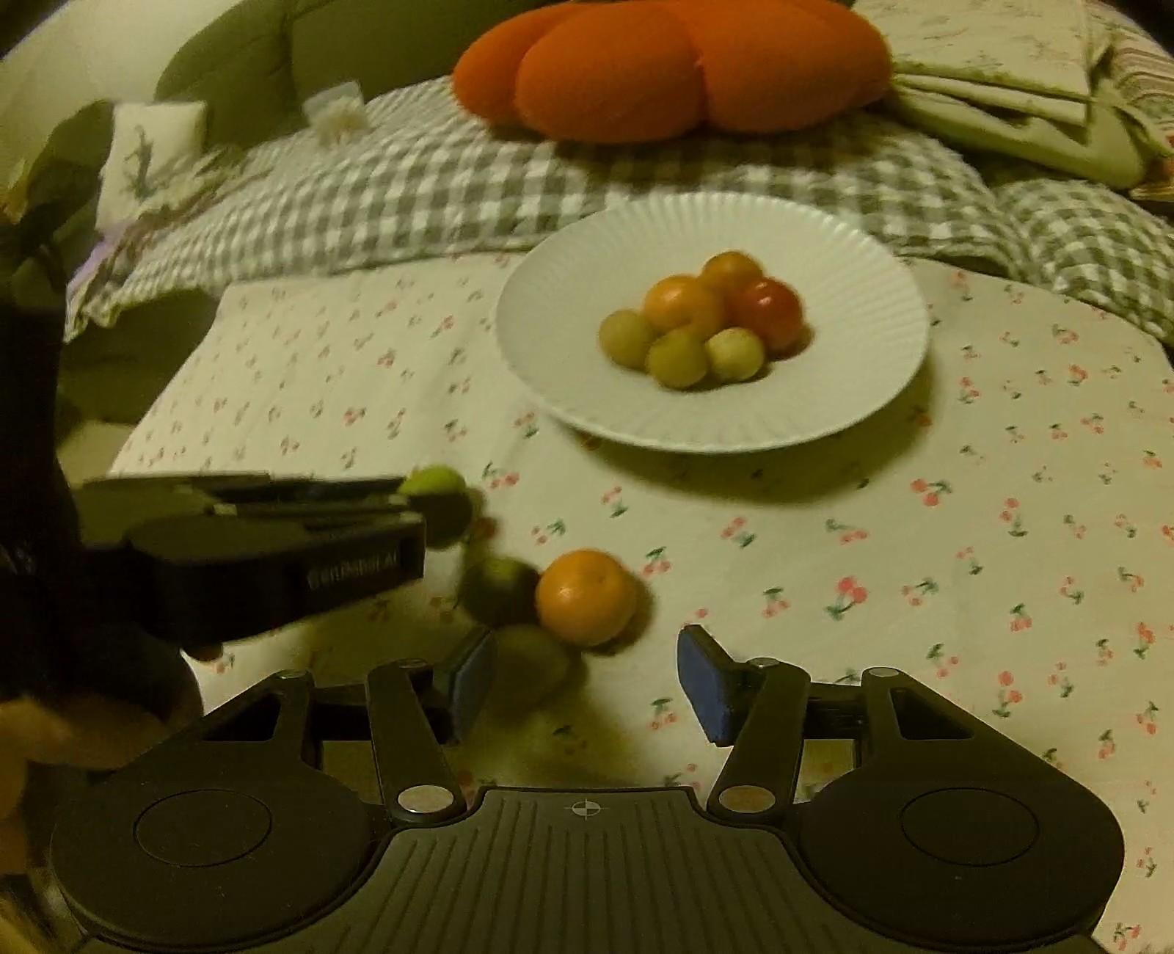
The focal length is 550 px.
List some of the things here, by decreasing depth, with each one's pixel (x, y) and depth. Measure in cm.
orange plush cushion: [624, 71]; 25.8 cm
orange fruit: [732, 271]; 25.2 cm
green fruit: [624, 336]; 24.2 cm
orange fruit: [673, 302]; 24.2 cm
white plate: [866, 312]; 23.4 cm
green fruit: [737, 354]; 23.3 cm
red tomato: [770, 309]; 23.2 cm
green fruit: [677, 359]; 23.1 cm
green fruit: [434, 479]; 21.6 cm
green fruit: [447, 517]; 20.2 cm
green fruit: [495, 591]; 19.5 cm
green fruit: [531, 663]; 18.3 cm
orange fruit: [585, 597]; 18.2 cm

